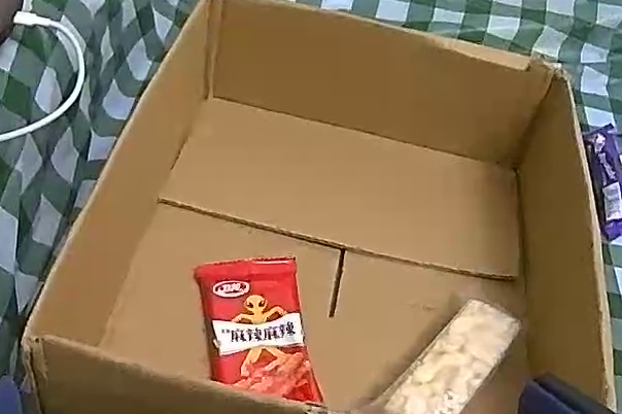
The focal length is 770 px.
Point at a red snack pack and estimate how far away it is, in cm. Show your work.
Pixel: (256, 331)
Opposite edges: (208, 344), (304, 326)
Size in pixels = sqrt((304 - 208)^2 + (344 - 326)^2) = 98 px
Real size: about 5.8 cm
Depth = focal length * real size / size in pixels = 770 * 5.8 / 98 = 45.6 cm
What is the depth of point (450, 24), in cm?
79.0
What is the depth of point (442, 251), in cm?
53.7
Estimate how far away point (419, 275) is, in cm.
52.0
